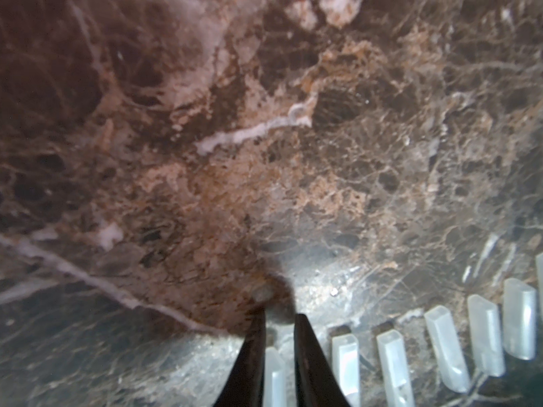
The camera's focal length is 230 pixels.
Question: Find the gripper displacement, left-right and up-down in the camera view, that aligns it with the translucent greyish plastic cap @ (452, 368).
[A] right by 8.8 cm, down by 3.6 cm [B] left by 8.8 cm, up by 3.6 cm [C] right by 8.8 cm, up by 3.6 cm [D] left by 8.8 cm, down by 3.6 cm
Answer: [A]

